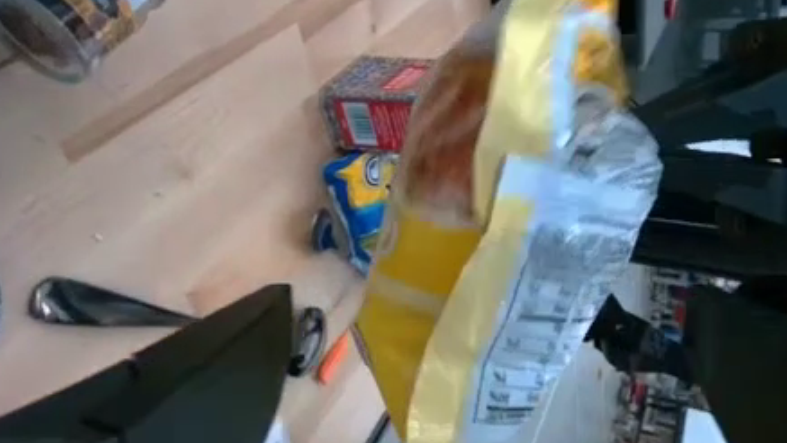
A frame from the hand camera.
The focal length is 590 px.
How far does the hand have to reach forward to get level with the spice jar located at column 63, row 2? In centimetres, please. 10.5 cm
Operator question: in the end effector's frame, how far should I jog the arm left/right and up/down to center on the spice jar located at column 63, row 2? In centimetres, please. Left 13.4 cm; up 5.3 cm
